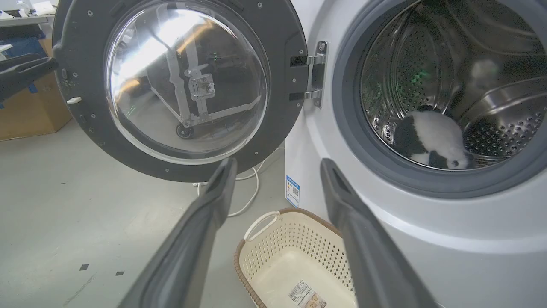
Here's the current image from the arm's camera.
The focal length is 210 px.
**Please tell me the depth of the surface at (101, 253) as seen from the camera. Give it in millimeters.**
622 millimetres

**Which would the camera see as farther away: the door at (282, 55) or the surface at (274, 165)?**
the surface at (274, 165)

